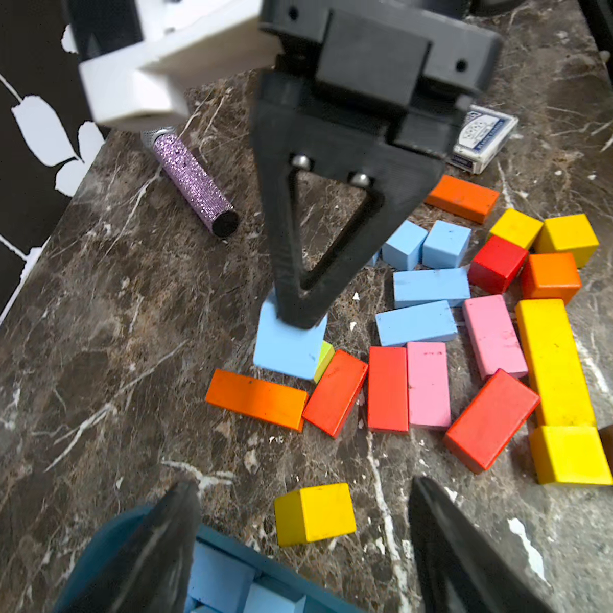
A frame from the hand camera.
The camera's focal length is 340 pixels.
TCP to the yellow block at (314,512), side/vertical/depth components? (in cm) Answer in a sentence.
For the jaws to reach the yellow block at (314,512), they need to travel 1.1 cm to the right, 13.7 cm down and 8.3 cm forward.

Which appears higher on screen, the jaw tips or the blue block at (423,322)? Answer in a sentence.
The blue block at (423,322) is higher in the picture.

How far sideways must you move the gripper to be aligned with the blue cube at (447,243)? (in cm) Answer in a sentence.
The lateral offset of the blue cube at (447,243) from the gripper fingertips is 12.7 cm to the right.

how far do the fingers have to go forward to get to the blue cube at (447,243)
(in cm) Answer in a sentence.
In the gripper's forward direction, the gap from the tips to the blue cube at (447,243) measures 21.8 cm.

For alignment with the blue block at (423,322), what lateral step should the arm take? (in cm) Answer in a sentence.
In the left-right direction, the blue block at (423,322) is displaced from the claw by 10.4 cm to the right.

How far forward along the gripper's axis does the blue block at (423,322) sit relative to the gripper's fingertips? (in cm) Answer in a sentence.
In the gripper's forward direction, the gap from the tips to the blue block at (423,322) measures 18.1 cm.

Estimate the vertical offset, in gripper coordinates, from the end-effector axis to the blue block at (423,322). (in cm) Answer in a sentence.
The up/down offset of the blue block at (423,322) from the tool axis, in the gripper's frame, is 5.7 cm down.

